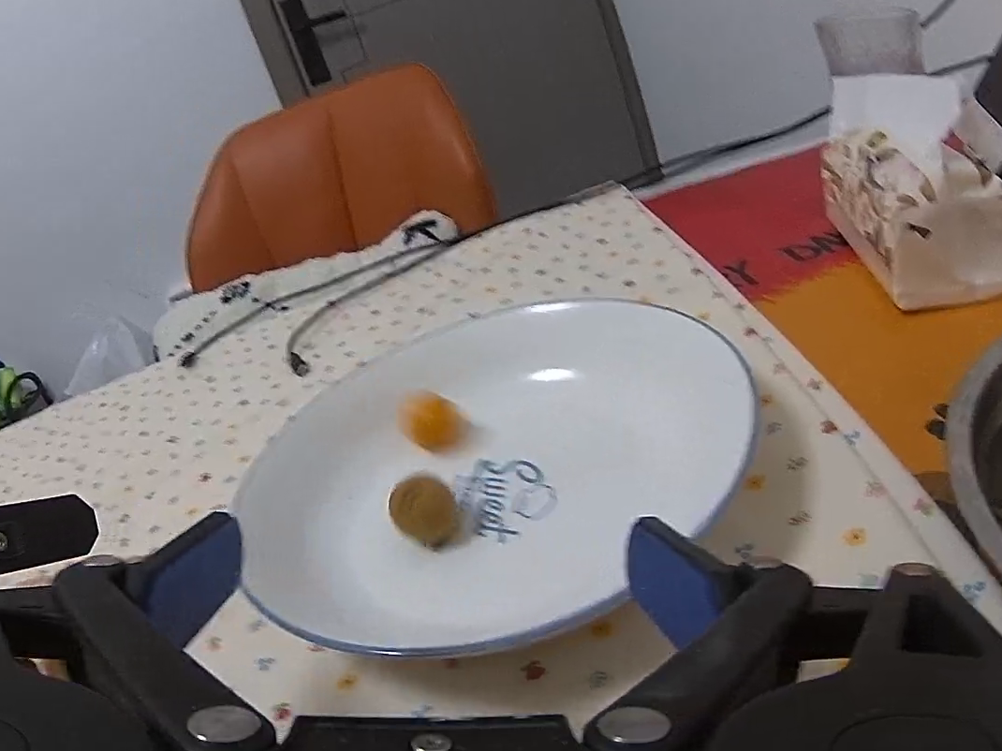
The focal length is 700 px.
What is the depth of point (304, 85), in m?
1.643
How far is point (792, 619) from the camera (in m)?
0.074
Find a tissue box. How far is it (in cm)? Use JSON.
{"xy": [944, 238], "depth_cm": 26.4}
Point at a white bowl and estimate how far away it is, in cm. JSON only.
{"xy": [606, 411], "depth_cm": 29.2}
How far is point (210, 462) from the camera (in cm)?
40.4
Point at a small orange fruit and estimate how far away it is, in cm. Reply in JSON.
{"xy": [429, 419], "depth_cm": 31.4}
